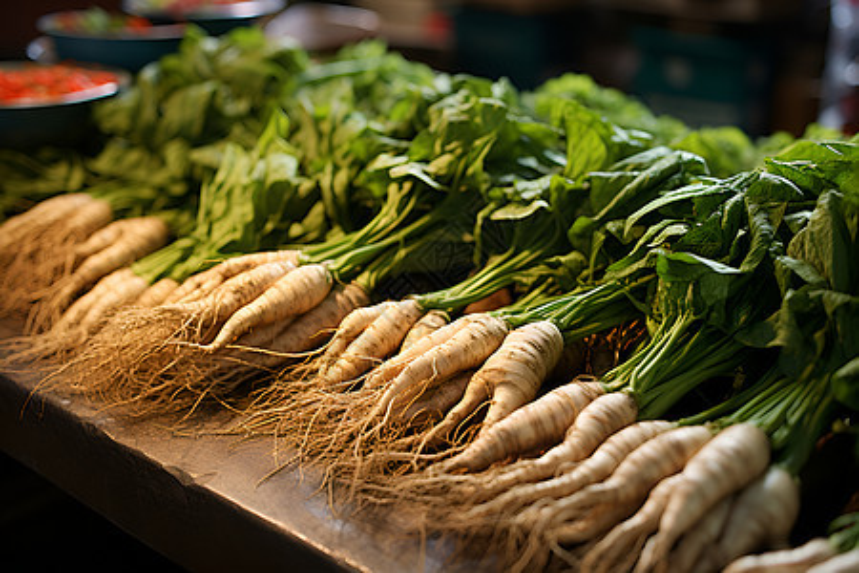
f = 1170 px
Where along the depth axis is the white radish root at x=525, y=430, counting from the camera in inches? Answer: 36.0 inches
The surface at x=758, y=190 is it farther from camera than the surface at x=432, y=220? Answer yes or no. Answer: no
I'd like the distance from the camera to the bundle of white radish at x=209, y=327. I need it in inches. Answer: 41.6 inches
